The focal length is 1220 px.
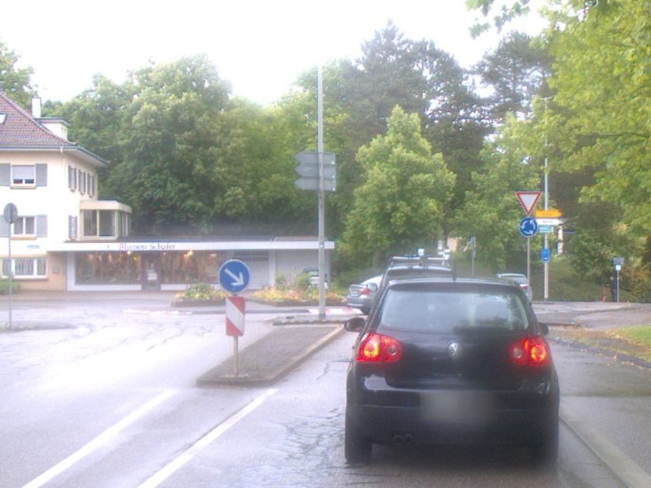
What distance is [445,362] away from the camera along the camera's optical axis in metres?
9.11

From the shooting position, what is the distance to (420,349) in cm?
921

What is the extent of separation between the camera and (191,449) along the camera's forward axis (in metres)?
10.5

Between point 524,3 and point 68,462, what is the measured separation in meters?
6.80

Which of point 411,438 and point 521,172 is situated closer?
point 411,438

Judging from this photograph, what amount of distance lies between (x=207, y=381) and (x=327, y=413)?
10.8 ft

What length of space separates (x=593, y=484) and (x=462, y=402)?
1141 mm

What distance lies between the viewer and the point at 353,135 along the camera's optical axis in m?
79.5

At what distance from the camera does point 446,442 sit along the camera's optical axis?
9070mm

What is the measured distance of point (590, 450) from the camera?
10152 mm

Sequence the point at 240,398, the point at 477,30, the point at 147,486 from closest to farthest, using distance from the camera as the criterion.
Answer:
the point at 147,486, the point at 477,30, the point at 240,398

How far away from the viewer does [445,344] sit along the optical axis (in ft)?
30.1

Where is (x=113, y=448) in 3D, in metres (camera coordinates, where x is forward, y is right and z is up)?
(10.51, -1.79, -1.65)

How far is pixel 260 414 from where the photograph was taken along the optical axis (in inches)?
515

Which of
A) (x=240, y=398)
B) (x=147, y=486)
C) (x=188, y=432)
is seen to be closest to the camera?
(x=147, y=486)

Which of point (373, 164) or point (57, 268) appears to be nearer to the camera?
point (373, 164)

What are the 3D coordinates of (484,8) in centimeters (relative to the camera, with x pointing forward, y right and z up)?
(1245, 163, 229)

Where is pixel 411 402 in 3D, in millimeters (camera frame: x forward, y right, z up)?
(9128, 646, -1132)

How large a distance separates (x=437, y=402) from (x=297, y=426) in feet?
10.6

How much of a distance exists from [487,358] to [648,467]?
5.33 ft

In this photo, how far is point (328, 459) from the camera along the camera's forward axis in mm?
9769

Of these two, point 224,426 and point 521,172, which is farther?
point 521,172

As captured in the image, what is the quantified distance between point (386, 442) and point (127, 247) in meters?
72.0
